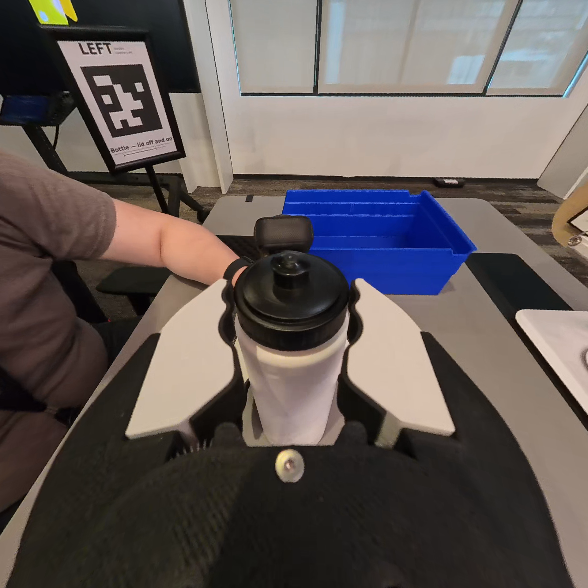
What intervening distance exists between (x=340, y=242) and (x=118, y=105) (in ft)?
2.408

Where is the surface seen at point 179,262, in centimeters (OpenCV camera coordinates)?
(-19.4, -5.3, 41.6)

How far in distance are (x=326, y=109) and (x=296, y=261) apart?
2.872m

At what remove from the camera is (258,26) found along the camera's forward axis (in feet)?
6.732

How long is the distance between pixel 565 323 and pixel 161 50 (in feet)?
5.235

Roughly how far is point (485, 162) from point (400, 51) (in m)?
1.408

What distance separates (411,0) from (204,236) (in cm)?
288.6

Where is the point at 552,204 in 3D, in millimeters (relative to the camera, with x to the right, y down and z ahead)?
(2485, -861, 2371)

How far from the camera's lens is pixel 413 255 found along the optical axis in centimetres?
35.7

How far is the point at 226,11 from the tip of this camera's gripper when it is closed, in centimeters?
294.5

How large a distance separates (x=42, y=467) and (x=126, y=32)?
95.8cm

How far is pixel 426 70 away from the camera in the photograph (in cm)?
220.7

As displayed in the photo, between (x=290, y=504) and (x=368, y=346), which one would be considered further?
(x=368, y=346)

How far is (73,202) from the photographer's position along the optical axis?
0.343m

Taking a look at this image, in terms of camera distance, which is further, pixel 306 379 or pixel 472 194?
pixel 472 194

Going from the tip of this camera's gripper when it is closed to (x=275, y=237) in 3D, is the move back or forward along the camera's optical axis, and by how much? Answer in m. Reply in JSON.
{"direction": "forward", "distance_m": 0.038}

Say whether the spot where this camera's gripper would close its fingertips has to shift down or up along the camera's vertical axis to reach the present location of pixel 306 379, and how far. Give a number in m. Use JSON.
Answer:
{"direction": "down", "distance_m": 0.057}

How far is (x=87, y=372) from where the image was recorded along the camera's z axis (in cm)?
40.8

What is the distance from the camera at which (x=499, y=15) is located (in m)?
1.970

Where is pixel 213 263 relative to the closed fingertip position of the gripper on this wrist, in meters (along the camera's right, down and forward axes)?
(-0.128, -0.043, 0.255)

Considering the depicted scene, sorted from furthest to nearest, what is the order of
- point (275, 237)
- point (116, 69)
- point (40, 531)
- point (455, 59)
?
point (455, 59), point (116, 69), point (275, 237), point (40, 531)

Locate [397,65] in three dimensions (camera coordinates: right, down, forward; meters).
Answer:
(0.918, -2.027, 2.191)

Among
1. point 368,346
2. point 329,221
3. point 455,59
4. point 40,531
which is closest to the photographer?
point 40,531

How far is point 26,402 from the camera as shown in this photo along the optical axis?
311 mm

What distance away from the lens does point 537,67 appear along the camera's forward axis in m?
2.159

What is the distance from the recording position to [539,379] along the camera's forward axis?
1.038 ft

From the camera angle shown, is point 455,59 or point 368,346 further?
point 455,59
